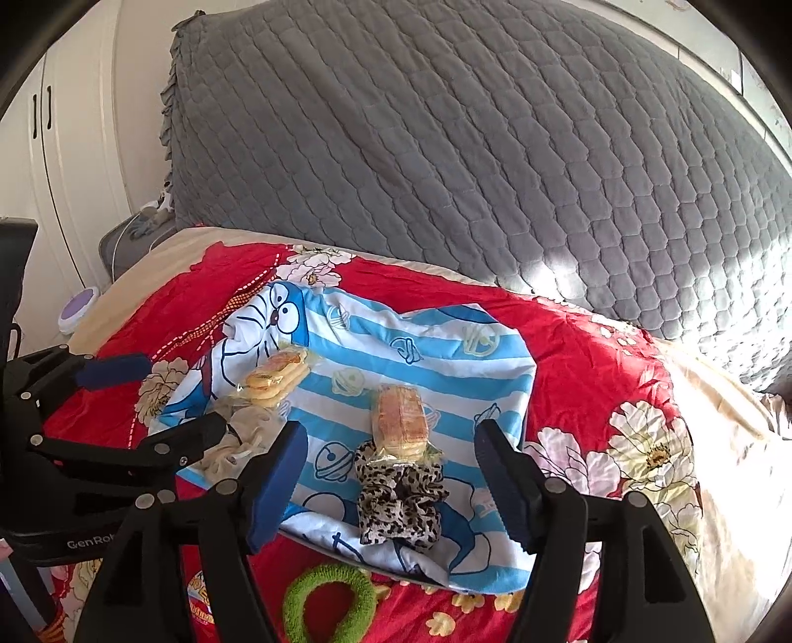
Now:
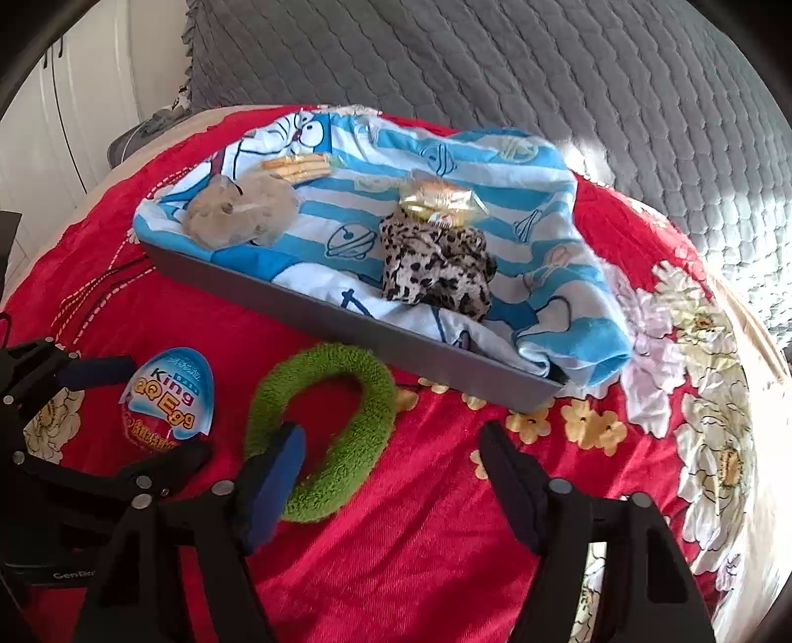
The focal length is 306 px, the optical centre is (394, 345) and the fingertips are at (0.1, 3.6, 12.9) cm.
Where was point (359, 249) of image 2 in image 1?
[341, 471]
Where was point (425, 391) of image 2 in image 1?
[396, 585]
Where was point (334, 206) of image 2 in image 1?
[317, 416]
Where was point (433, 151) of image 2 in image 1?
[401, 344]
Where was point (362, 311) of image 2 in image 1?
[347, 548]
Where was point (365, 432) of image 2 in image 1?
[357, 621]
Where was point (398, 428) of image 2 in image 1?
[378, 612]
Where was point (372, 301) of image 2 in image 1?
[354, 541]
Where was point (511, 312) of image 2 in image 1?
[457, 528]
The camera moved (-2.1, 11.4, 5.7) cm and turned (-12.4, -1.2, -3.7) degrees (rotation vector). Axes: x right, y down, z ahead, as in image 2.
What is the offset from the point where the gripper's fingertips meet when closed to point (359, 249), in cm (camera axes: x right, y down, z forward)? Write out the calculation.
Match in image 1: (341, 471)
Lens distortion: too large to triangulate
Estimated depth ≈ 19.7 cm
Right of the camera ≈ -2.4 cm
Down from the camera ≈ -6.5 cm
From the fingertips = (right, down, depth) - fingertips = (-2.4, -6.5, 19.7) - (0.1, 3.6, 12.9) = (-2.5, -10.1, 6.8) cm
Would the fingertips close on that exact spot? no
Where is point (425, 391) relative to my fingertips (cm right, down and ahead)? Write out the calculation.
Match in image 1: (396, 585)
Lens distortion: too large to triangulate
Estimated depth ≈ 15.1 cm
Right of the camera = (x - centre x) · depth / focal length = (425 - 394) · 15.1 / 306 = 1.5 cm
Down from the camera = (y - centre y) · depth / focal length = (391 - 345) · 15.1 / 306 = 2.3 cm
From the fingertips = (right, down, depth) - fingertips = (1.5, 2.3, 15.1) - (0.1, 3.6, 12.9) = (1.4, -1.3, 2.2) cm
Would the fingertips close on that exact spot? no
